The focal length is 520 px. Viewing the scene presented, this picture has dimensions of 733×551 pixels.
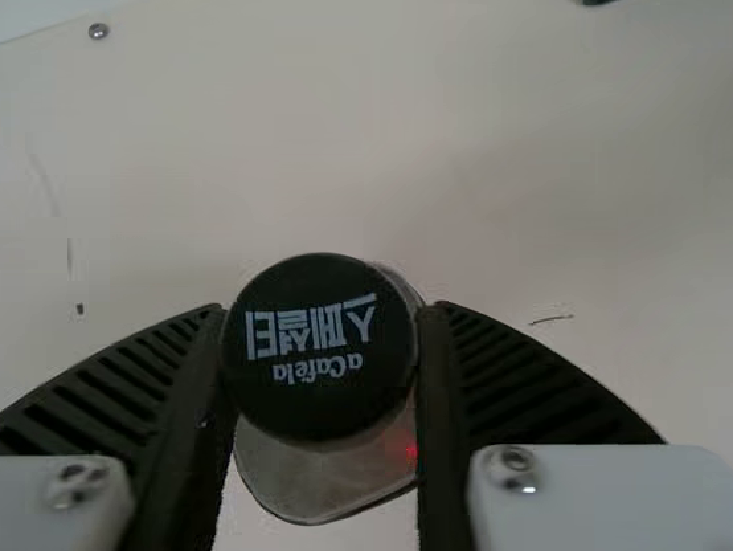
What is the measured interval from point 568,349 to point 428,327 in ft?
0.553

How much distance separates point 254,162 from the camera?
1.011 ft

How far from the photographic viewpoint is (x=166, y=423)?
0.085 m

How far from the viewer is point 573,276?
10.58 inches

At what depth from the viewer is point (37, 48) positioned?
0.353 metres

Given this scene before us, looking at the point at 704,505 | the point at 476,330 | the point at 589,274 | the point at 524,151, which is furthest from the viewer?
the point at 524,151

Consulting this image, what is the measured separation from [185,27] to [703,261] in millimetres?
349

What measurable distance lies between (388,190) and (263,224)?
0.241 ft

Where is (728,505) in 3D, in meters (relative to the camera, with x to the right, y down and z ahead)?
(0.044, 0.028, 0.063)

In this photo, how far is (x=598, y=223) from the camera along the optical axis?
277 millimetres

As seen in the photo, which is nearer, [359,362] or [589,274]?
[359,362]

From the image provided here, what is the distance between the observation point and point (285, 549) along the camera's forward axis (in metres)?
0.236

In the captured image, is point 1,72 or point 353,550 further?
point 1,72

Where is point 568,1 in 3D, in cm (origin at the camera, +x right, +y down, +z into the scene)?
(13.0, -17.6, 33.0)

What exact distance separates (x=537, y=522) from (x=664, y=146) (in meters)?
0.291

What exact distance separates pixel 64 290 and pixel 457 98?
255 millimetres

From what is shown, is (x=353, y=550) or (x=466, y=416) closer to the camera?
(x=466, y=416)

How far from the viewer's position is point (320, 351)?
103 millimetres

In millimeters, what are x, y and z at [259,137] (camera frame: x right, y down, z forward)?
(-65, -84, 314)

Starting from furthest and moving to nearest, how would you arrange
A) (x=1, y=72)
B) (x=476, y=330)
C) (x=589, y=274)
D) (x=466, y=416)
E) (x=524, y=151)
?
(x=1, y=72)
(x=524, y=151)
(x=589, y=274)
(x=476, y=330)
(x=466, y=416)

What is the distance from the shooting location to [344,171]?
0.987 feet

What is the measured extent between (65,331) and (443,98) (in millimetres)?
255

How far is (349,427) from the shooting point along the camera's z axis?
9.8cm
